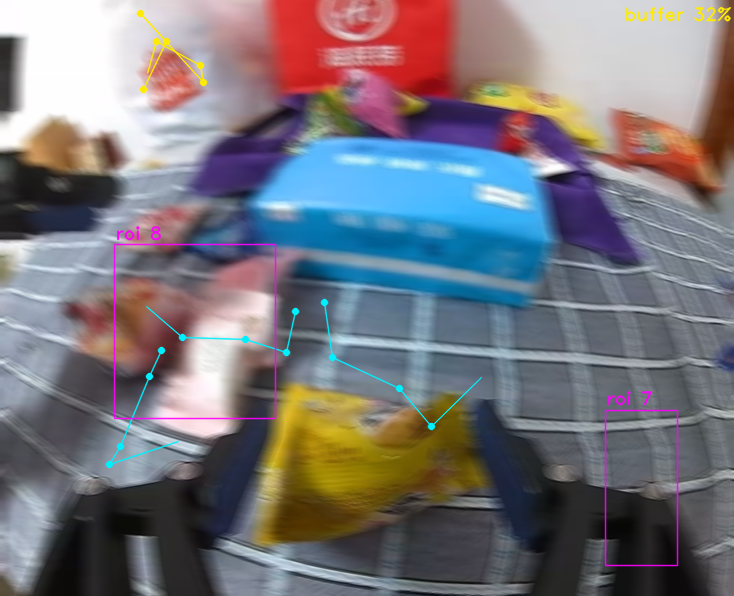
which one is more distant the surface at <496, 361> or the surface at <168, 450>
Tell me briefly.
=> the surface at <496, 361>
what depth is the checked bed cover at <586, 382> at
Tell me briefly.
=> Looks like 14.4 centimeters.
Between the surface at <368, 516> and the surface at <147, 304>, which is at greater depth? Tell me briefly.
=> The surface at <147, 304>, by depth.
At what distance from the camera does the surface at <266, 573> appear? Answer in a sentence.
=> It's roughly 9.6 centimeters from the lens.
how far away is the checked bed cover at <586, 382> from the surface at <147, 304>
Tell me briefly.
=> Best guess: 22.2 centimeters.
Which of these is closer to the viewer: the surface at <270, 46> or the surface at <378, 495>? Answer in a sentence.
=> The surface at <378, 495> is closer.
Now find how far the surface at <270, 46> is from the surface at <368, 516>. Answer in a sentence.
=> I'd say 56.1 centimeters.
